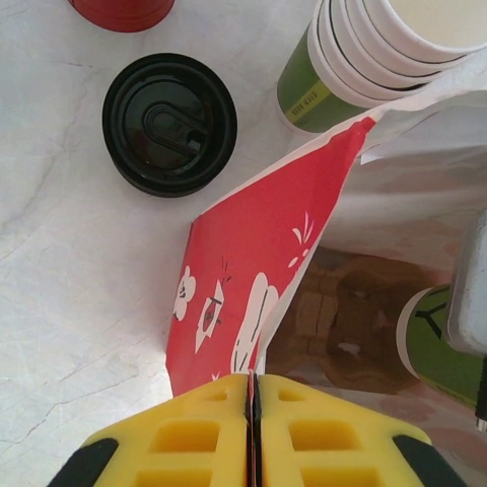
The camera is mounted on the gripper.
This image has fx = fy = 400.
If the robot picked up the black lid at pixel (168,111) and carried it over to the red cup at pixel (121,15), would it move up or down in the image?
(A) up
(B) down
A
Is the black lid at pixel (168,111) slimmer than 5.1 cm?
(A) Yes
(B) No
B
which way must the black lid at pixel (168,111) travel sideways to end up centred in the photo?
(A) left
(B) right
B
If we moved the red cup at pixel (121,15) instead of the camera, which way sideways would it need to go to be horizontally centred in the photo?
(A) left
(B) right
B
